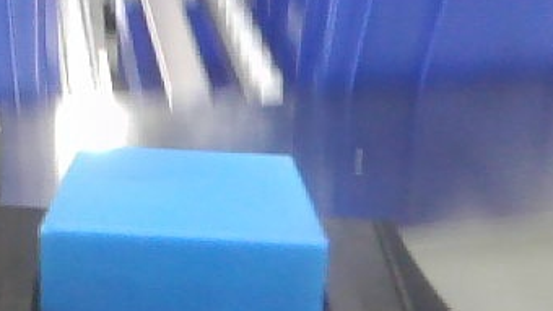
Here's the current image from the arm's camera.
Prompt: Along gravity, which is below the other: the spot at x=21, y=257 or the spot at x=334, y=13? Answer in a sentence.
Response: The one that's lower is the spot at x=334, y=13.

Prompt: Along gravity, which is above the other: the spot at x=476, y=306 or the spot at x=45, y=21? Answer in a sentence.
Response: The one that's higher is the spot at x=45, y=21.

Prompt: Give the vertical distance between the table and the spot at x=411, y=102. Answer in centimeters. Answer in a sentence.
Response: Measured up from the table, the spot at x=411, y=102 is at 0.0cm.

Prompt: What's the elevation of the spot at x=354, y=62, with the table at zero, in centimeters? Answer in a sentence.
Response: Measured up from the table, the spot at x=354, y=62 is at 1.9cm.

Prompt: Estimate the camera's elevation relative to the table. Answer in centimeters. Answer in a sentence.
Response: The lens's height over the table is 31.4cm.

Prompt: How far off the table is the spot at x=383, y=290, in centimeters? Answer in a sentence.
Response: Relative to the table, the height of the spot at x=383, y=290 is 24.4cm.

